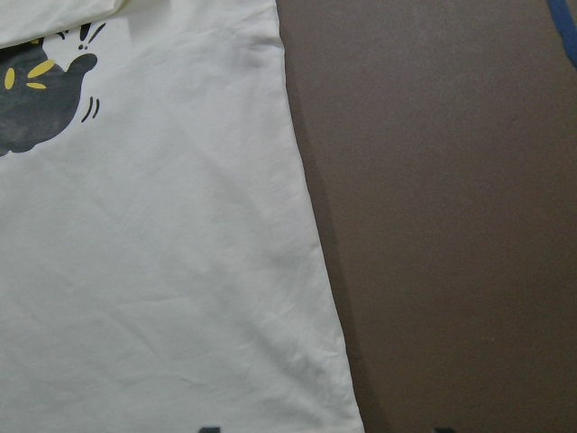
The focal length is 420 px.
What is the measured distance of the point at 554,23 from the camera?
248mm

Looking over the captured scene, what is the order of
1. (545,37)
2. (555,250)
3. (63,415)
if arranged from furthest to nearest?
(63,415) → (545,37) → (555,250)

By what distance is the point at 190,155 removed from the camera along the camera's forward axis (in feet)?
0.970

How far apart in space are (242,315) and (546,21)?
0.258 metres

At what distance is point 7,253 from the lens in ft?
1.031

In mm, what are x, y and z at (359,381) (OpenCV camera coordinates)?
(40, 94, 237)

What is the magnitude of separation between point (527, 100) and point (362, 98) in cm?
9.6

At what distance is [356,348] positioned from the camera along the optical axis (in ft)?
0.790

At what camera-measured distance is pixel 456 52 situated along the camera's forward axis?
0.260m

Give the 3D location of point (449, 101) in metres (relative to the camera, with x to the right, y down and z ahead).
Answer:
(0.098, -0.070, 0.255)

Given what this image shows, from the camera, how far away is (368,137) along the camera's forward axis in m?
0.265

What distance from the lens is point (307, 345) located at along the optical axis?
0.802 ft

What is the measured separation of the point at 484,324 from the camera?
22.5 centimetres

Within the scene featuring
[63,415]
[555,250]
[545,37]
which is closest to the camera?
[555,250]

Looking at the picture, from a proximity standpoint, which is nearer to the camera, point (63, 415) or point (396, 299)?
point (396, 299)

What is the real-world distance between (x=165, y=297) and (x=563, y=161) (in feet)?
0.834

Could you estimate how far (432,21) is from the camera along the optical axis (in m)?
0.269

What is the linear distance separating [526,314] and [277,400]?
0.479ft

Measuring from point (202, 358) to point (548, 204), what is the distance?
8.75 inches

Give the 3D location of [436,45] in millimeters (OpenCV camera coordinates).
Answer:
(93, -108, 265)

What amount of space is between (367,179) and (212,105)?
0.412 ft

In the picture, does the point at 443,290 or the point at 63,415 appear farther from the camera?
the point at 63,415
